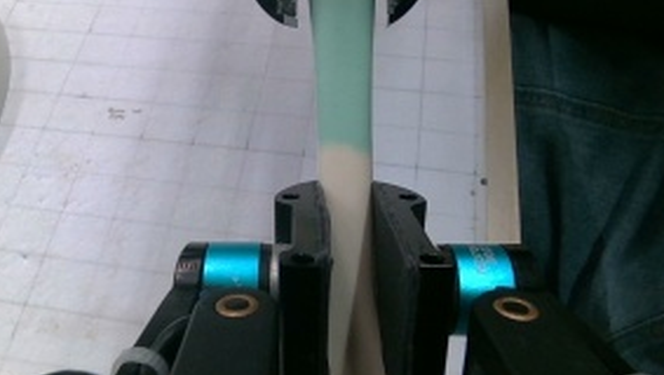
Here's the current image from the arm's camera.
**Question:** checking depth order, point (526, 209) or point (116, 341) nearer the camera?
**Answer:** Point (116, 341)

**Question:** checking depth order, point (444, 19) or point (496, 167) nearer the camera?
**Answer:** Point (496, 167)

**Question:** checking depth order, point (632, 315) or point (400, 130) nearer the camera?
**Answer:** Point (400, 130)

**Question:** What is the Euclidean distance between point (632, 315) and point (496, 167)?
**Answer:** About 13.4 cm

